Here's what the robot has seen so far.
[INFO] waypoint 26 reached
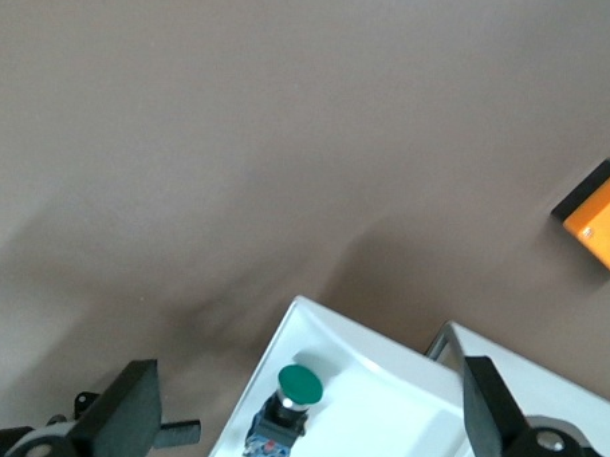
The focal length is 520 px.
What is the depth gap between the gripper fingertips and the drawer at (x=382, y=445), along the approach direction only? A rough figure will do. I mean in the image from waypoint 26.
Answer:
25 centimeters
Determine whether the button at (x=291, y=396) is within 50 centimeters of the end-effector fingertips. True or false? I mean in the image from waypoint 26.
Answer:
true
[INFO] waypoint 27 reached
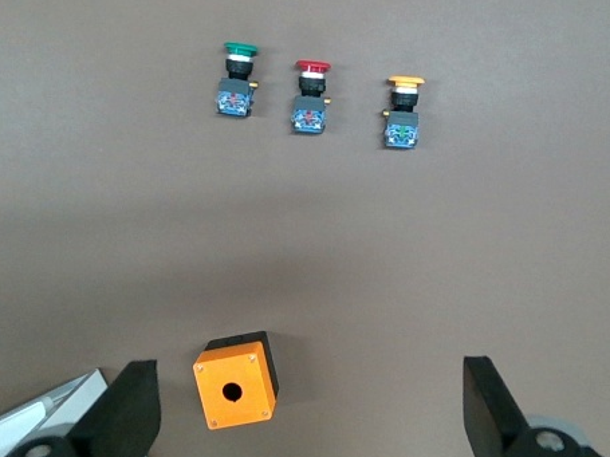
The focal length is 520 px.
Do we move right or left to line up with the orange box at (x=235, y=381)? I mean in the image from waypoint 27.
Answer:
left
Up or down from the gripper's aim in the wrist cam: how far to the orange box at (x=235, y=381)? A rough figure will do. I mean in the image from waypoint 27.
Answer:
down by 20 centimeters
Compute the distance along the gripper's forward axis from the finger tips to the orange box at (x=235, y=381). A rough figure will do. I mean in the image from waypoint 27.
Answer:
37 centimeters
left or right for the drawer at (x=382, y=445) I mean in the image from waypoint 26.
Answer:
right
